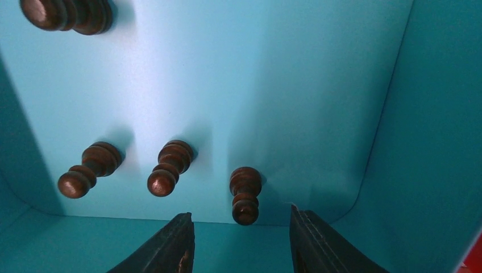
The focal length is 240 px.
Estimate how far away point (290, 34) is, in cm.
9.2
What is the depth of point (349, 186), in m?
0.122
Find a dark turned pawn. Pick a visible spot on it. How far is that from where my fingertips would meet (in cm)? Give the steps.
Where the fingertips would meet: at (246, 225), depth: about 9.5 cm
Dark turned pawn: at (103, 159), depth: about 11.0 cm
Ahead = object depth - fingertip depth = 11.0 - 9.5 = 1.5 cm
Right of the fingertips: about -6.5 cm
Down from the fingertips: about -2.4 cm
Total distance = sqrt(ahead^2 + right^2 + down^2) = sqrt(1.5^2 + (-6.5)^2 + (-2.4)^2) = 7.1 cm
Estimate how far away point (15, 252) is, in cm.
11.5
